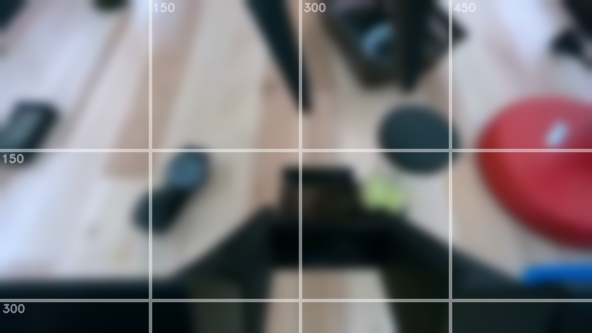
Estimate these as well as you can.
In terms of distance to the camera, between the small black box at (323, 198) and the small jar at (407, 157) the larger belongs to the small jar.
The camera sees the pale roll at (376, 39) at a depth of 338 mm.
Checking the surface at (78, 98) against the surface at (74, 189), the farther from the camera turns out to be the surface at (78, 98).
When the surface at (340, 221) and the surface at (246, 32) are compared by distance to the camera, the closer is the surface at (340, 221).
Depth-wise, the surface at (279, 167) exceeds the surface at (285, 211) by 172 mm.
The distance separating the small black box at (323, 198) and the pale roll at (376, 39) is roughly 283 mm.
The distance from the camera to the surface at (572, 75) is 343 mm.
